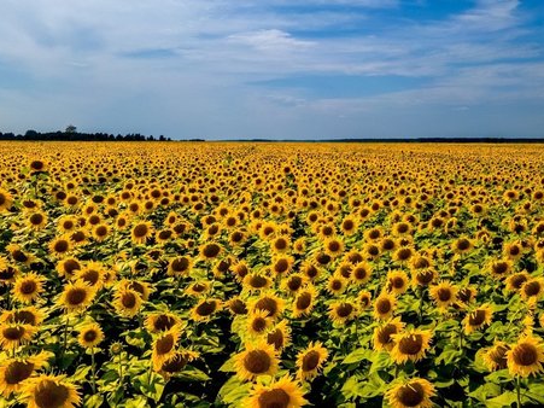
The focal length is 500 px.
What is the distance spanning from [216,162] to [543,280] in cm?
2434

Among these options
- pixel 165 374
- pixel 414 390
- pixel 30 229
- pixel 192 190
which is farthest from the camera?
pixel 192 190

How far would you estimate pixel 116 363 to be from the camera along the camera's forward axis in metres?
4.57

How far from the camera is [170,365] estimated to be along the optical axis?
165 inches

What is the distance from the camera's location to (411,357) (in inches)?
159

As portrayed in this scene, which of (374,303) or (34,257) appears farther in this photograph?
(34,257)

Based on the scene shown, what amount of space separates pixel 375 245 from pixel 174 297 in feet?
9.82

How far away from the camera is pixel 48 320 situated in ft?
19.1

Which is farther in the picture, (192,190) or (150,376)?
(192,190)

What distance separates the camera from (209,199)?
1340cm

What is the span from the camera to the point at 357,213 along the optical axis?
10.5 m

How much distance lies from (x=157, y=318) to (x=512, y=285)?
405cm

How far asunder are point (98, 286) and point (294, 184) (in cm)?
1247

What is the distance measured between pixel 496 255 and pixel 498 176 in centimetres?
1346

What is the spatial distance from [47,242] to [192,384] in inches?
218

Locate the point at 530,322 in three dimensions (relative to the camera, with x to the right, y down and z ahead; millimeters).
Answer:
(2354, 1084, 4472)

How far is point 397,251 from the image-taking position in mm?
7055

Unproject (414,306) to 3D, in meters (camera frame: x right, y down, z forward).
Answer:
(1.66, 1.19, 5.78)

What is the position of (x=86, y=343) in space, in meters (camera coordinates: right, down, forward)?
(-1.74, 1.31, 4.83)

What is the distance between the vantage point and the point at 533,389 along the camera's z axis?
382 centimetres

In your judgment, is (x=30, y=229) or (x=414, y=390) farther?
(x=30, y=229)

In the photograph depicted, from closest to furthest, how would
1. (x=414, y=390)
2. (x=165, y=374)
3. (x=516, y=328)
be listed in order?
(x=414, y=390) → (x=165, y=374) → (x=516, y=328)

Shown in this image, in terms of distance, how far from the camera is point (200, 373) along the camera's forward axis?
4.35 metres
